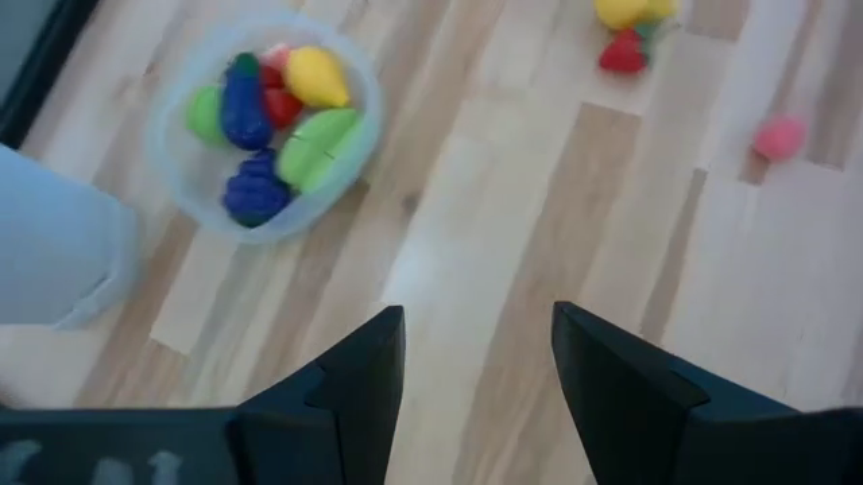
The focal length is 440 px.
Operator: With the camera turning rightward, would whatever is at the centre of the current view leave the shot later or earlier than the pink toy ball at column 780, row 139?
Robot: earlier
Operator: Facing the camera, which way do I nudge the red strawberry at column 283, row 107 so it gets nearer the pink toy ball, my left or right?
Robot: left
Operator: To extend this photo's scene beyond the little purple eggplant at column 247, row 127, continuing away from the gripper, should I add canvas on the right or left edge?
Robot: left
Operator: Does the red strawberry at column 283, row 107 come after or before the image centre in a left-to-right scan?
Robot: before
